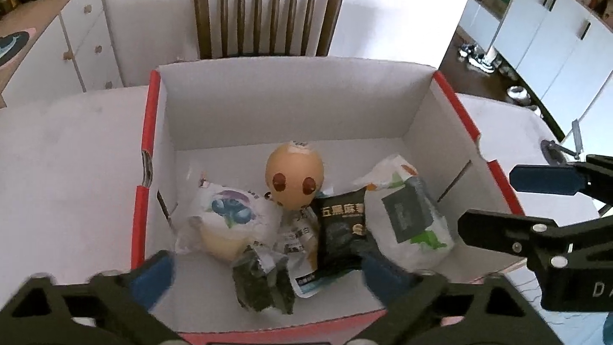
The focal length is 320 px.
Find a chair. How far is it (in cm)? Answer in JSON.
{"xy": [269, 4], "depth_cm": 90.0}
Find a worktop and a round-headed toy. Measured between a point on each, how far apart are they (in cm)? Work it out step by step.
Worktop: pixel (58, 166), depth ≈ 30.9 cm
Round-headed toy: pixel (294, 176), depth ≈ 22.9 cm
Difference across the image ≈ 25.9 cm
Depth difference = 30.9 − 22.9 = 8.0 cm
Distance = √(difference across the image² + depth difference²) = √(25.9² + 8.0²) = 27.1 cm
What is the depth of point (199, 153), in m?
0.33
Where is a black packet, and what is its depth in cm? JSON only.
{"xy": [339, 230], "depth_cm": 23.9}
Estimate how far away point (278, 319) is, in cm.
24.1
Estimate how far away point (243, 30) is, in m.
0.94
